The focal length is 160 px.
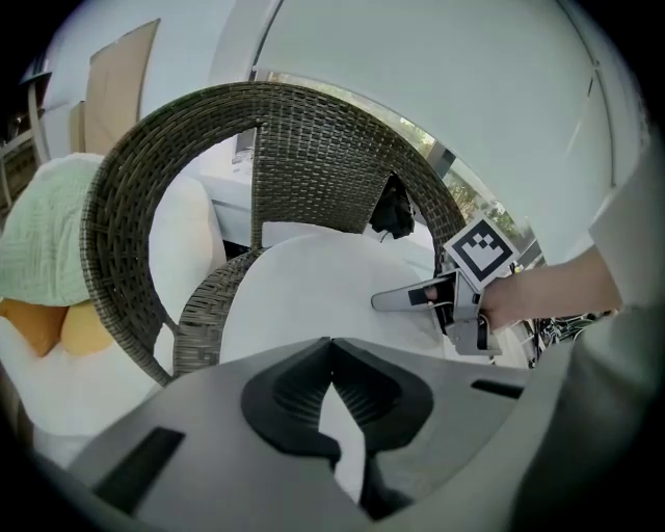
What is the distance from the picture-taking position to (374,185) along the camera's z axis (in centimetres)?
31.4

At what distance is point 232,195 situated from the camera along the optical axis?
474mm

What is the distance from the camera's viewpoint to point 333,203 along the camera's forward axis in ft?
1.057

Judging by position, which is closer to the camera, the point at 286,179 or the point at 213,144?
the point at 213,144

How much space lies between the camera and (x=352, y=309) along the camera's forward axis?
0.213m

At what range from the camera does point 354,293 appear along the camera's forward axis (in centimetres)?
22.5

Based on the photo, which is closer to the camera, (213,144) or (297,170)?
(213,144)

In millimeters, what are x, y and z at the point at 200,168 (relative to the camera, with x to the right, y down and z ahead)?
(-452, -325, 390)

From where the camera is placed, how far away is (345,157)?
0.914ft

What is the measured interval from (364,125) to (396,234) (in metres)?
0.371

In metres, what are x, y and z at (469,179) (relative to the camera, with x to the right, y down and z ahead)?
(0.849, -0.529, 0.723)

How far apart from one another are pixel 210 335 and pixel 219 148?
654mm

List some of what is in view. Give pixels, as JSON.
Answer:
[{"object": "cushion", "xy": [301, 301]}]

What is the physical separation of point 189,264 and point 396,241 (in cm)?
66.6

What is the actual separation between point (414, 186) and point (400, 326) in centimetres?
28.5

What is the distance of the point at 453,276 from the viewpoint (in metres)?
0.156

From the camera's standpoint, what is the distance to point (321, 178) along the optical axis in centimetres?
28.7

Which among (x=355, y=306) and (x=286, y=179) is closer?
(x=355, y=306)
